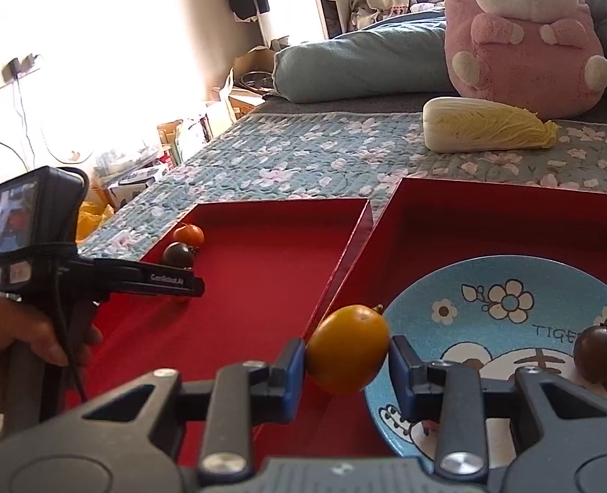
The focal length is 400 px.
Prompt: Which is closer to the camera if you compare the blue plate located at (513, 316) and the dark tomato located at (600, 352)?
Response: the dark tomato

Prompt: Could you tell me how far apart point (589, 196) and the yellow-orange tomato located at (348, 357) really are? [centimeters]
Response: 30.5 centimetres

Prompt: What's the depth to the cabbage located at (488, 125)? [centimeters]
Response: 50.8 centimetres

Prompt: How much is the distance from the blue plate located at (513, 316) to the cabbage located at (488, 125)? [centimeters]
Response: 33.0 centimetres

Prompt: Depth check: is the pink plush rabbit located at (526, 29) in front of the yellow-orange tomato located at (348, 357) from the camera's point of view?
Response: nope

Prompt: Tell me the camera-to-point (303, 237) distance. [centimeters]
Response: 45.9 centimetres

